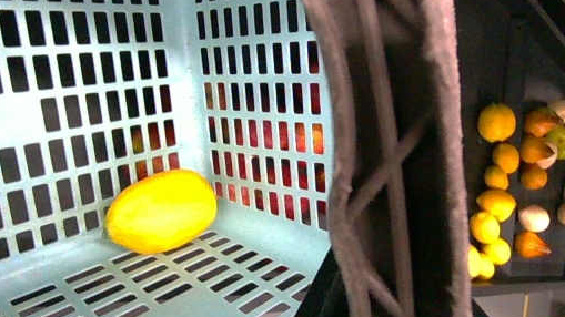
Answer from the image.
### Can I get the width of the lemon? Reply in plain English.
Around 2.2 inches, I'd say.

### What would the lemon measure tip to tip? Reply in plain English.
close to 3.1 inches

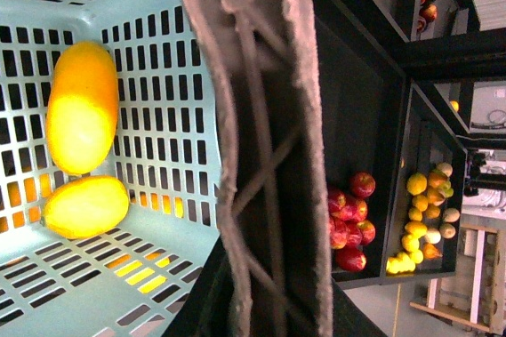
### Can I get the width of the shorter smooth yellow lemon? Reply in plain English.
Around 2.0 inches, I'd say.

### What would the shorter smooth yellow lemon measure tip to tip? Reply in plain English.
close to 2.9 inches

